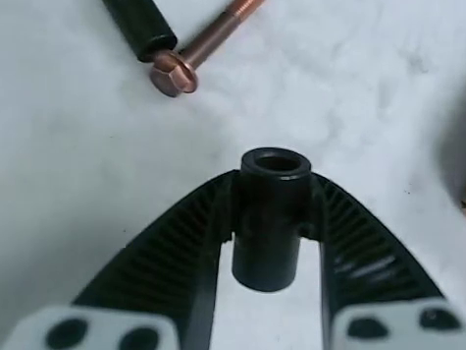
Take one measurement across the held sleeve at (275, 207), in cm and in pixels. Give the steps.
True size ≈ 4.1 cm
Edges: (268, 292), (281, 148)
Size in pixels = √((281 − 268)² + (292 − 148)²) = 145 px
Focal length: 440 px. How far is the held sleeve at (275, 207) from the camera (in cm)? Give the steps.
Distance = focal length × true size / size in pixels = 440 × 4.1 / 145 = 12.4 cm
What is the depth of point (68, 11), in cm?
18.1
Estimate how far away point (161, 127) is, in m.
0.172
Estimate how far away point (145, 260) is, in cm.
9.3
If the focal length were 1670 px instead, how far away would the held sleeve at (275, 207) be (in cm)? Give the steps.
Distance = focal length × true size / size in pixels = 1670 × 4.1 / 145 = 47.2 cm
